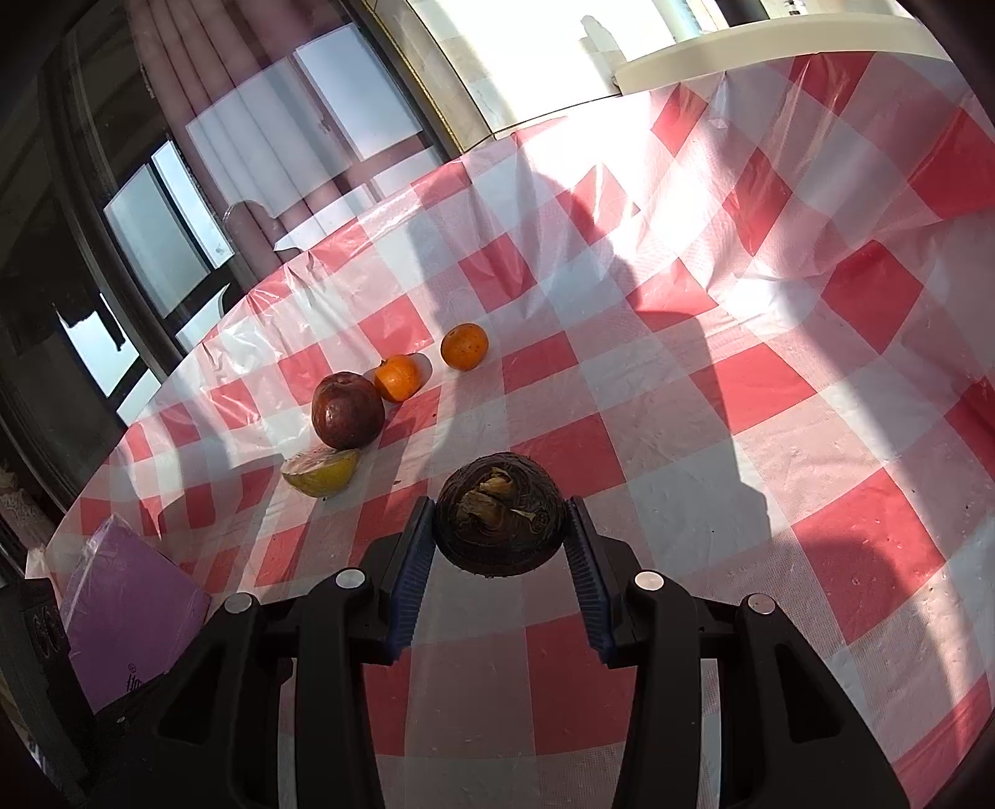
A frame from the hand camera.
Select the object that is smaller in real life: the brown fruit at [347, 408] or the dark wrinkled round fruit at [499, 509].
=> dark wrinkled round fruit
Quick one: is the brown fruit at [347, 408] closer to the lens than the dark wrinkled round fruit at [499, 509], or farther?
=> farther
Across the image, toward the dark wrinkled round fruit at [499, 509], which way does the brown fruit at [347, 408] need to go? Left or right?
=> right
